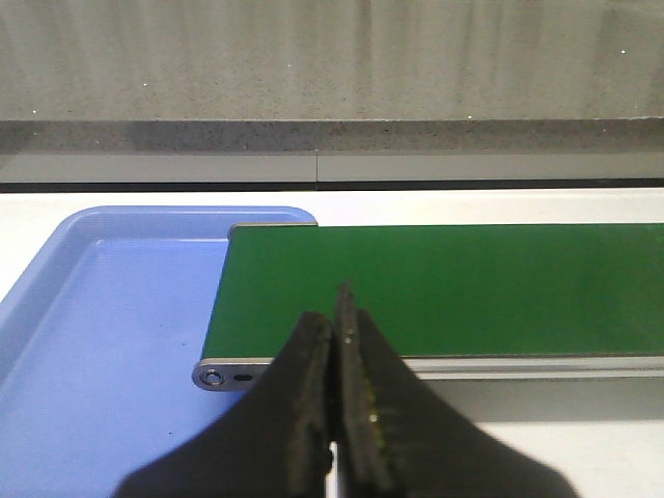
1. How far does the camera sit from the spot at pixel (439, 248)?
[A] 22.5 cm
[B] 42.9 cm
B
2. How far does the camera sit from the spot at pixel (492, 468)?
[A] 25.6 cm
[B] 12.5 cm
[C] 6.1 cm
C
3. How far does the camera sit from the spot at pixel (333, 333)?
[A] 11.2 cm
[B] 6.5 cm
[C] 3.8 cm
A
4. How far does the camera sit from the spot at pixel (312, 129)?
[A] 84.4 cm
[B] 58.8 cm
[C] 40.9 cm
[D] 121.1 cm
B
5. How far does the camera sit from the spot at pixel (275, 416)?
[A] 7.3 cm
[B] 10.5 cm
A
